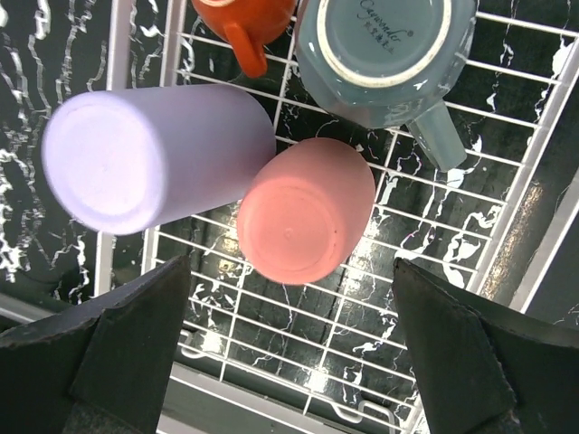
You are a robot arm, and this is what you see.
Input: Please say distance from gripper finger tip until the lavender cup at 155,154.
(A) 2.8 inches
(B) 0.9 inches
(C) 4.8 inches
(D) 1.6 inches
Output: (A) 2.8 inches
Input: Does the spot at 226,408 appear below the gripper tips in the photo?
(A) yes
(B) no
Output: (A) yes
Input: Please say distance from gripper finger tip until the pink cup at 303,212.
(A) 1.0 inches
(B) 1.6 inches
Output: (A) 1.0 inches
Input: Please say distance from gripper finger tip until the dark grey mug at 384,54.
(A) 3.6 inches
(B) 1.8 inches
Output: (A) 3.6 inches
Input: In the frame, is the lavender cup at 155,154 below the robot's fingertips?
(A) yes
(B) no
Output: (B) no
